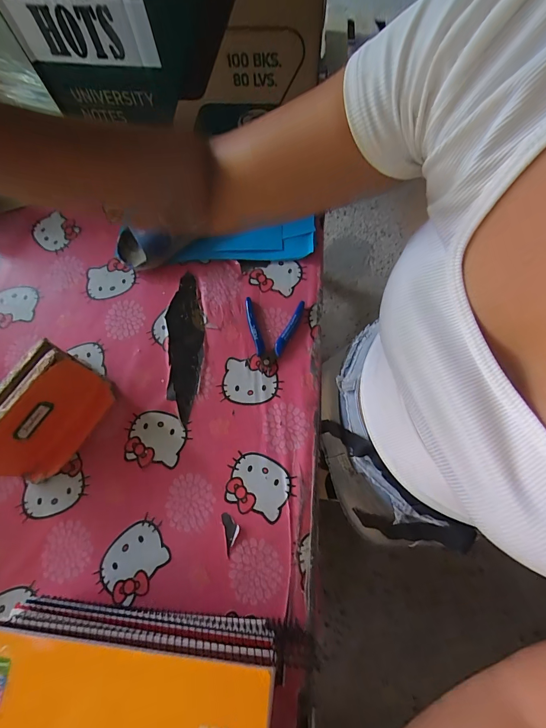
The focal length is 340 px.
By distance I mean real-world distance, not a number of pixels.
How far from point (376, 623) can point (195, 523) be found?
1.034 m

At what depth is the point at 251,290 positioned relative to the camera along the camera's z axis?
21.00 inches

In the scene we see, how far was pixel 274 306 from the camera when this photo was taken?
52.4cm

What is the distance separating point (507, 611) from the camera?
106.2 cm

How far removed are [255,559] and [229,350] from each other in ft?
0.902

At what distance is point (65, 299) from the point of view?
21.53 inches

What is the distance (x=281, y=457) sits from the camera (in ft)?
1.465

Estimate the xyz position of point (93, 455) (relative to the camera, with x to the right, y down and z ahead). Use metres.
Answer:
(-0.243, 0.123, 0.460)

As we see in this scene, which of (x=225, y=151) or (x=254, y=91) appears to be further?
(x=254, y=91)

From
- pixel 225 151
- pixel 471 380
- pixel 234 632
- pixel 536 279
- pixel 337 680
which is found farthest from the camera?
pixel 337 680

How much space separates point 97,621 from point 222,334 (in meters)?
0.353

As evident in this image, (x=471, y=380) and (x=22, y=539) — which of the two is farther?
(x=22, y=539)

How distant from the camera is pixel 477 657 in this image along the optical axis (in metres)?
1.030

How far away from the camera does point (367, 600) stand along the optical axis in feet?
3.731

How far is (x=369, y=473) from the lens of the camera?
0.411 meters

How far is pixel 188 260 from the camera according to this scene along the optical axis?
55.1 cm

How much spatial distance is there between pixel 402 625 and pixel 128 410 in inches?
46.15

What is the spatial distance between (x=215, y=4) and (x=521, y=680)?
754mm

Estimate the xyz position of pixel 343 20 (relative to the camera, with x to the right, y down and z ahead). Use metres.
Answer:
(0.393, -1.909, 1.893)

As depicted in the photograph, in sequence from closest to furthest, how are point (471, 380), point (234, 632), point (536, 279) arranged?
point (536, 279)
point (471, 380)
point (234, 632)

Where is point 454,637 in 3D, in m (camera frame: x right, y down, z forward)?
(0.567, 0.855, 1.064)

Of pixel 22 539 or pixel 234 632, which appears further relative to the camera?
pixel 22 539

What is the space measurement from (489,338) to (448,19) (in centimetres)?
16.0
